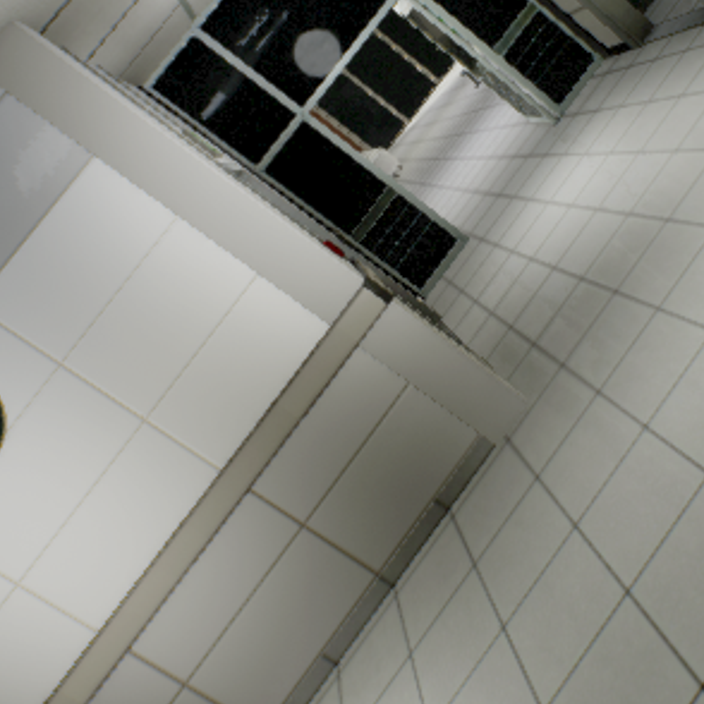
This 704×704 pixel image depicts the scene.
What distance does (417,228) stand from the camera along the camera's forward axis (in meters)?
7.37

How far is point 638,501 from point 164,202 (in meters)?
2.59

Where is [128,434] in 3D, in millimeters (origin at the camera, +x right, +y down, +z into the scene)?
(-1110, 366, 4205)

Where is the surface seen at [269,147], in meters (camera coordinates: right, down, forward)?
(-0.77, -1.95, 7.08)

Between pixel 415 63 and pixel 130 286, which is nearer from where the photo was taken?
pixel 130 286

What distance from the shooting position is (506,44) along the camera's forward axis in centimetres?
698

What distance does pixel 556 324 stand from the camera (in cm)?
456

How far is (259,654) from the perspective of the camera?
4.55m

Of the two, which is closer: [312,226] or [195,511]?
[195,511]

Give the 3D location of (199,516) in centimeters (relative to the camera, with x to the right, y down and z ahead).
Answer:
(-75, 78, 429)

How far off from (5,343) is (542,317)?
2.99m

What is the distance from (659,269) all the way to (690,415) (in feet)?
3.60

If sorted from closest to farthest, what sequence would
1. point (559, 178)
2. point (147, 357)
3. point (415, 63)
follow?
point (147, 357) < point (559, 178) < point (415, 63)

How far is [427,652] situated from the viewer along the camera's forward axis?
3821mm

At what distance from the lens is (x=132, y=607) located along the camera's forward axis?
4.37 m

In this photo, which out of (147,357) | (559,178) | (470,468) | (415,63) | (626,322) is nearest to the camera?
(626,322)

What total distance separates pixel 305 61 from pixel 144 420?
411 cm

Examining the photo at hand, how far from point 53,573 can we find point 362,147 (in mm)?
16855

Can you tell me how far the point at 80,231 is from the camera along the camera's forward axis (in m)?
3.94

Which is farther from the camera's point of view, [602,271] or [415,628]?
[602,271]

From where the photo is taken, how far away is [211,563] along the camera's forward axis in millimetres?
4410

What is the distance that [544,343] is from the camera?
15.0ft

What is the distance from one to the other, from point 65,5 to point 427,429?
9.93 feet
